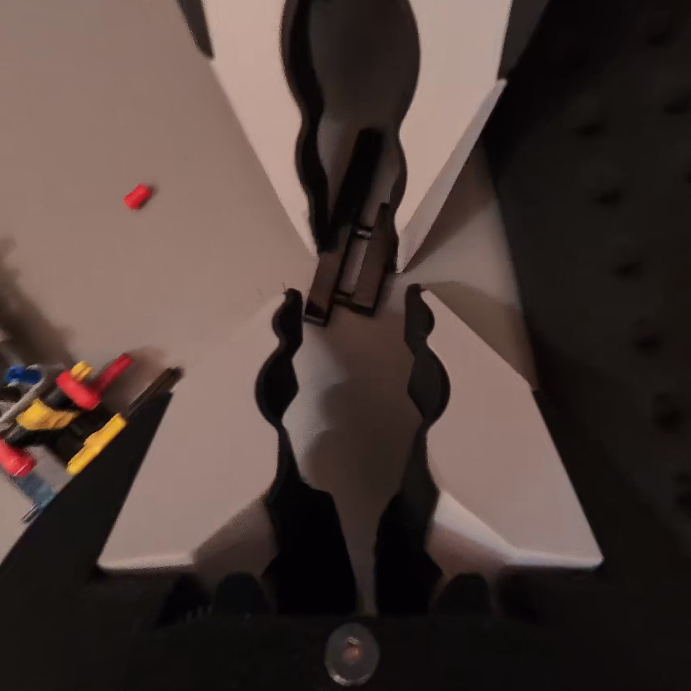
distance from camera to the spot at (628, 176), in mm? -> 124 mm.
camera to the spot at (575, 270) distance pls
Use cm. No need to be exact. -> 13 cm.
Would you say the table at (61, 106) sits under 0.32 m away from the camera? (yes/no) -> Yes.
